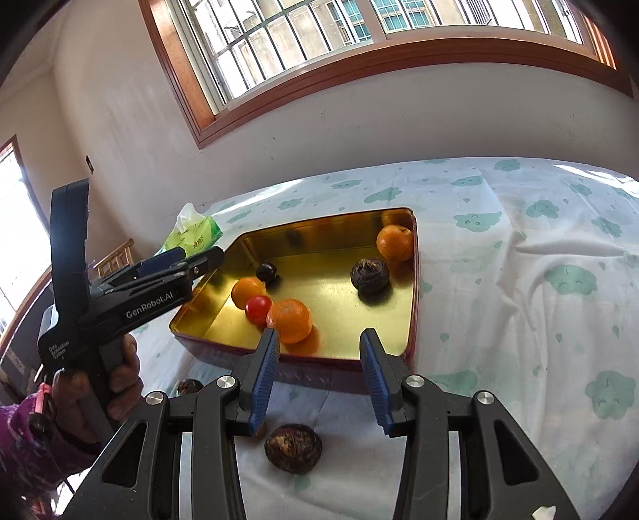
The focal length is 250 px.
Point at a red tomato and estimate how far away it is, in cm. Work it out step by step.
Location: (256, 309)
Edges: (252, 323), (262, 295)
Apparent size = sqrt((262 - 252)^2 + (323 - 295)^2) = 30 px
Actual size ≈ 3.0 cm
Distance = focal length * actual size / apparent size = 250 * 3.0 / 30 = 25.0 cm
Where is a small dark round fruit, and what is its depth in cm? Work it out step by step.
Location: (369, 275)
Edges: (352, 283), (387, 266)
Apparent size = sqrt((387 - 352)^2 + (283 - 266)^2) = 39 px
Actual size ≈ 3.7 cm
Distance = focal length * actual size / apparent size = 250 * 3.7 / 39 = 23.7 cm
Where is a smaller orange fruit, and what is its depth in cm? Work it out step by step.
Location: (393, 239)
Edges: (394, 224), (394, 261)
Apparent size = 261 - 224 = 37 px
Actual size ≈ 3.7 cm
Distance = focal length * actual size / apparent size = 250 * 3.7 / 37 = 25.0 cm
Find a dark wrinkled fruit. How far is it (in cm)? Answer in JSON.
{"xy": [294, 448], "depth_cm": 12.3}
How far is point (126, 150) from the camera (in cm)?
105.2
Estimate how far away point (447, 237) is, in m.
0.26
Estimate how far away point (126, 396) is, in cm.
13.2
